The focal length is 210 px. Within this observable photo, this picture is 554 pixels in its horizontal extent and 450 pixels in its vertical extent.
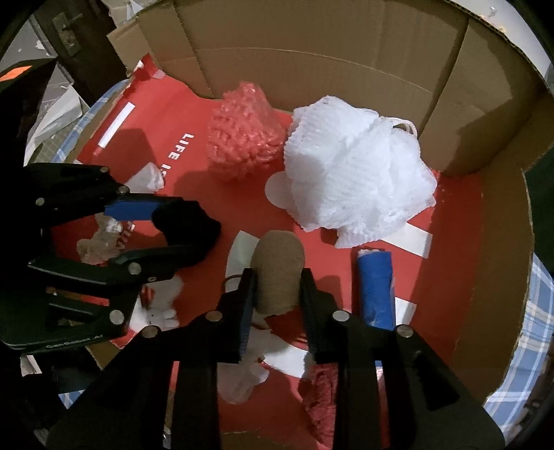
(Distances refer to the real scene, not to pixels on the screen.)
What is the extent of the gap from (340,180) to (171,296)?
128 millimetres

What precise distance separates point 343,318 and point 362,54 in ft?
0.50

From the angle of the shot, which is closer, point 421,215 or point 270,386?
point 270,386

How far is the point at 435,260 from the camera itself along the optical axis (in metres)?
0.13

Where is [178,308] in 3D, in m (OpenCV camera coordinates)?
(-0.070, 0.064, 0.136)

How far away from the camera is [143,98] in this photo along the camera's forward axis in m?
0.18

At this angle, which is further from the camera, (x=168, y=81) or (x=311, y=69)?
(x=168, y=81)

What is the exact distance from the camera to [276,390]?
0.361 ft

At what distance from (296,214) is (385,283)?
7.4cm

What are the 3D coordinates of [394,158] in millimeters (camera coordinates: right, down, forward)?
(57, -30, 88)

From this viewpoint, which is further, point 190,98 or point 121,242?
point 190,98

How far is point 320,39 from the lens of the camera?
0.10m

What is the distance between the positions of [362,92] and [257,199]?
0.377 ft

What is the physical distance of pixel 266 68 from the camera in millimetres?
147

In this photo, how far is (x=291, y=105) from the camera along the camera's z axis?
177mm

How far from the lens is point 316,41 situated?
105 mm

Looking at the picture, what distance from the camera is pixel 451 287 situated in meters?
0.11
